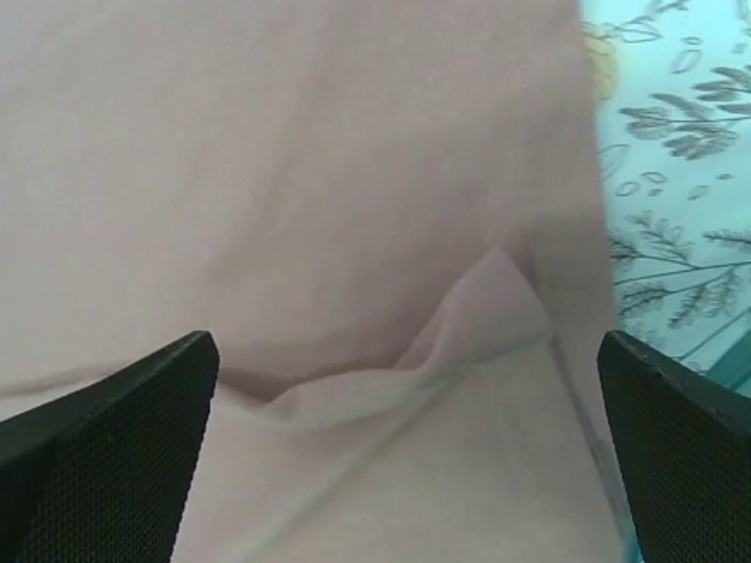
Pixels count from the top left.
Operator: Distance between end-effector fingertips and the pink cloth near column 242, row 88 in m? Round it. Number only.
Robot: 0.13
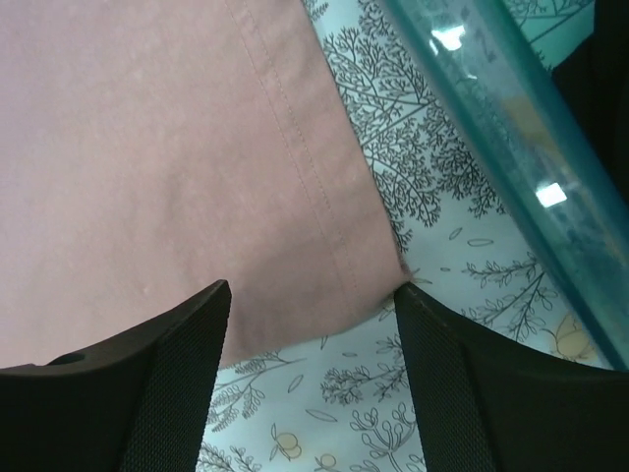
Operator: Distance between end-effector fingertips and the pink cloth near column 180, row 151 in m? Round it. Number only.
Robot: 0.08
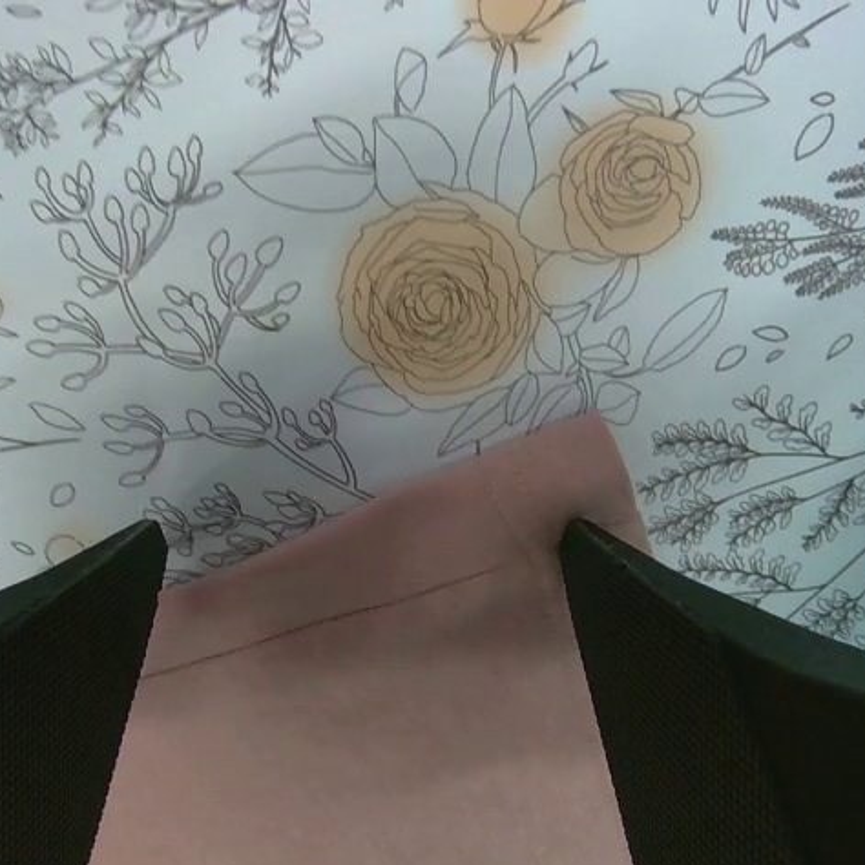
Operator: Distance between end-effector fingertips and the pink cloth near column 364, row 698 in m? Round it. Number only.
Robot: 0.04
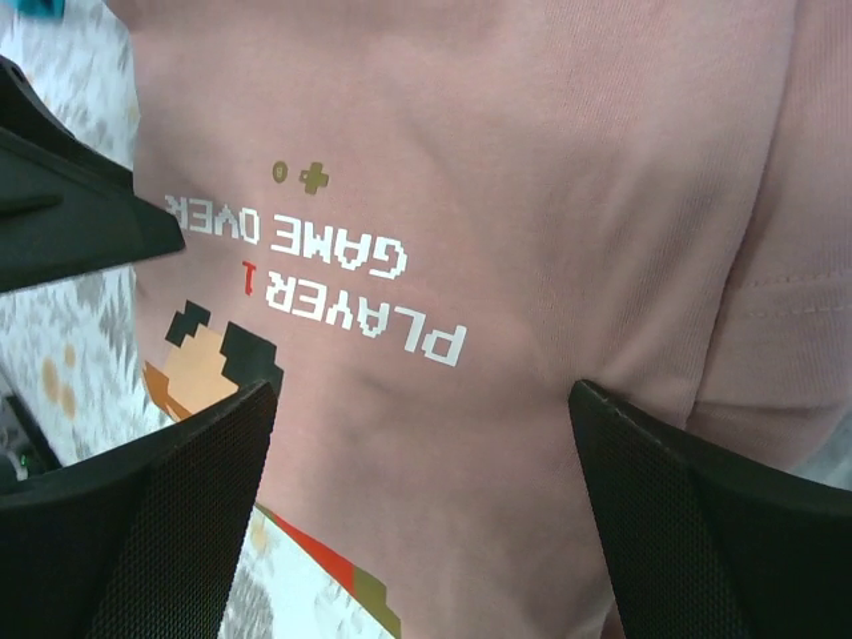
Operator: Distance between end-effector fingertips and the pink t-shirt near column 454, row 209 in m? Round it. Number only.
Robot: 0.05
